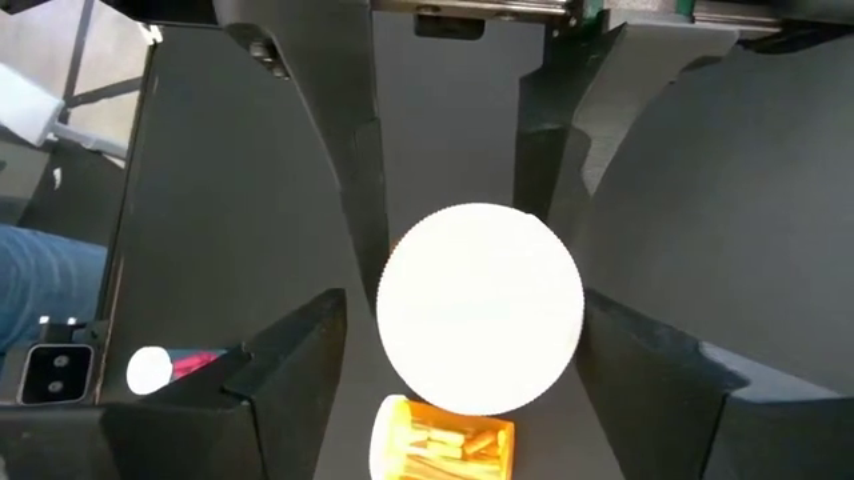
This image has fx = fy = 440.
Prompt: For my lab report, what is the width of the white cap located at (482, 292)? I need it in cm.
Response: 4 centimeters wide.

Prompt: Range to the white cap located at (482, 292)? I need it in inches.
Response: That's 4 inches.

